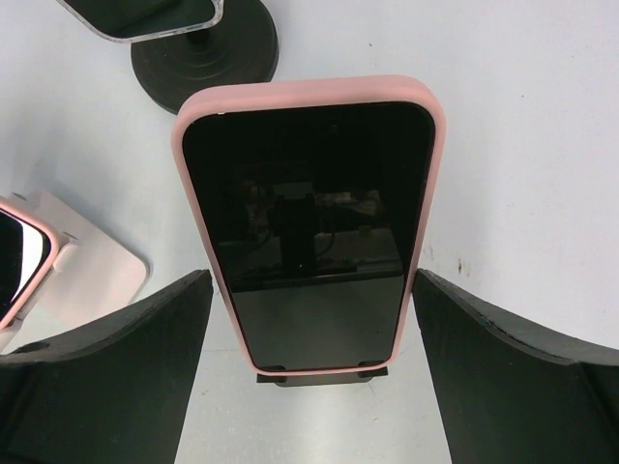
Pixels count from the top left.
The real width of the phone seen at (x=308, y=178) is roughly 0.07 m.
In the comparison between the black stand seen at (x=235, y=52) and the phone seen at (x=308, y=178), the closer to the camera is the phone.
